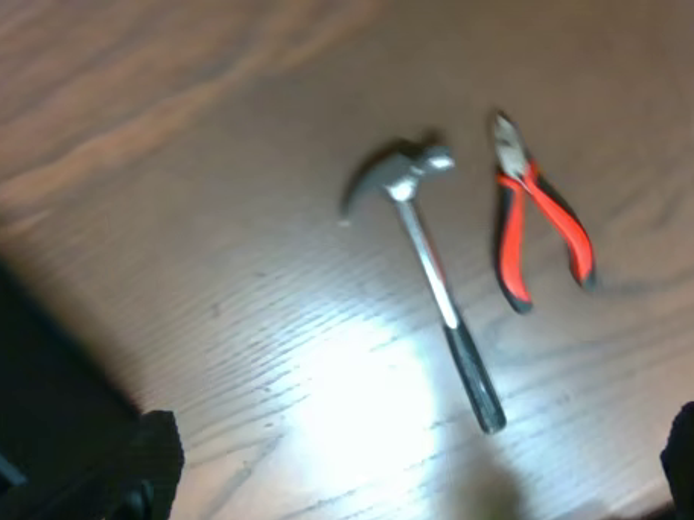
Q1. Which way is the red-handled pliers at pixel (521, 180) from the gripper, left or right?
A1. The answer is right.

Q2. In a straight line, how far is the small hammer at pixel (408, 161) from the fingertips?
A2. Looks like 185 millimetres.

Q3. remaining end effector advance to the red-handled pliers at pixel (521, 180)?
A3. 189 millimetres in the pointing direction.

